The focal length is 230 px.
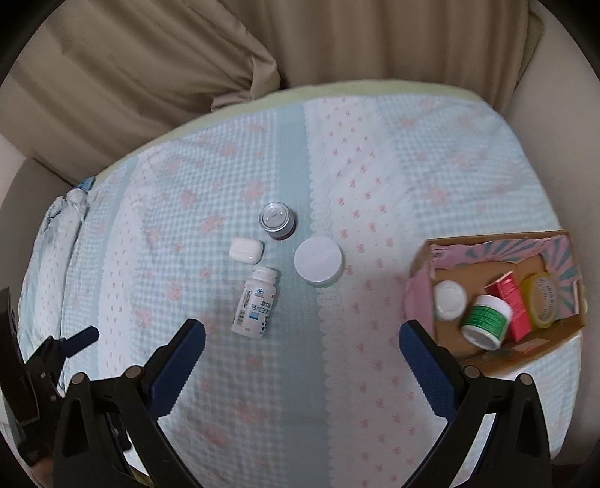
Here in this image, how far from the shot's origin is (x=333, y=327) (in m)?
0.32

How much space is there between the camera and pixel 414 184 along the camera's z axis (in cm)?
36.3

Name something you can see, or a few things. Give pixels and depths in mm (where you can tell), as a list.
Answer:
- yellow tape roll (542, 299)
- white-capped bottle (449, 299): 248 mm
- open cardboard box (424, 270): 237 mm
- red carton (514, 304)
- green-labelled jar (486, 321): 214 mm

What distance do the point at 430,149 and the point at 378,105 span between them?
0.575 ft

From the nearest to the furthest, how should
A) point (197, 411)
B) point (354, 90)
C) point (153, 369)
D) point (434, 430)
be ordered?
point (153, 369)
point (434, 430)
point (197, 411)
point (354, 90)

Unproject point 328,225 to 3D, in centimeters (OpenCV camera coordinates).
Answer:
(4.5, -4.9, 37.4)

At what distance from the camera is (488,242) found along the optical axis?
8.83 inches

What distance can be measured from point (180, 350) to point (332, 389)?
26.4 cm

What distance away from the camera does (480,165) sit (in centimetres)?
34.2

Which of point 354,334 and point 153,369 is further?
point 354,334

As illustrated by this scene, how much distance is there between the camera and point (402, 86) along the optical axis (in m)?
0.47

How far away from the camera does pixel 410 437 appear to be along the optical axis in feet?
0.73

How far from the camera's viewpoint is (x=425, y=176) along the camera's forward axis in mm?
363

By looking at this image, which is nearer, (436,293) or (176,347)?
(176,347)

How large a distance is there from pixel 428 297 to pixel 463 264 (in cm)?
12.6

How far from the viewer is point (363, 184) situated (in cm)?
38.5

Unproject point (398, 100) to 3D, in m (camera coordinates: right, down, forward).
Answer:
(0.243, -0.388, 0.441)

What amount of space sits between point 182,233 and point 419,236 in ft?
1.47
